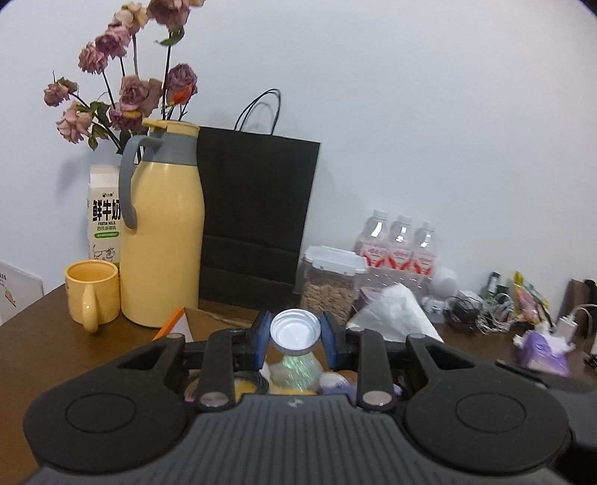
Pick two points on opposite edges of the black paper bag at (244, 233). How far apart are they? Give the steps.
Actual span ≈ 32.7 cm
Edges: (234, 305), (259, 134)
Span in pixels = √((259 - 234)² + (305 - 134)²) = 173 px
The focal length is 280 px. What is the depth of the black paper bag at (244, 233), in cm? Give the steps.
Distance = focal length × actual span / span in pixels = 280 × 32.7 / 173 = 52.9 cm
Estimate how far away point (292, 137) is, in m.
0.569
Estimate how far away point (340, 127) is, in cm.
56.5
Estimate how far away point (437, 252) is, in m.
0.643
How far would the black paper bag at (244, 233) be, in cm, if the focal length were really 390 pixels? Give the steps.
Distance = focal length × actual span / span in pixels = 390 × 32.7 / 173 = 73.7 cm
